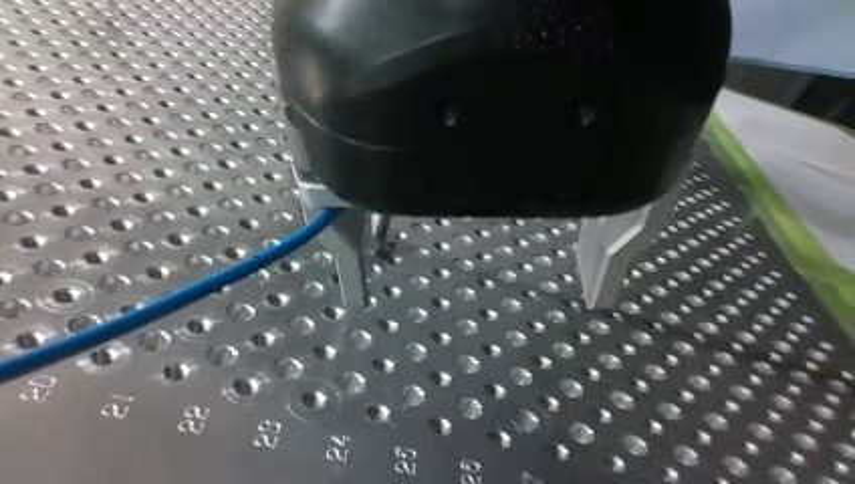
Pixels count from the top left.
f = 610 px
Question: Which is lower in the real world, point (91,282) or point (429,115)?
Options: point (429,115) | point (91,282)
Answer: point (91,282)

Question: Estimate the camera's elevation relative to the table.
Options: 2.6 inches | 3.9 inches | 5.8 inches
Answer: 5.8 inches

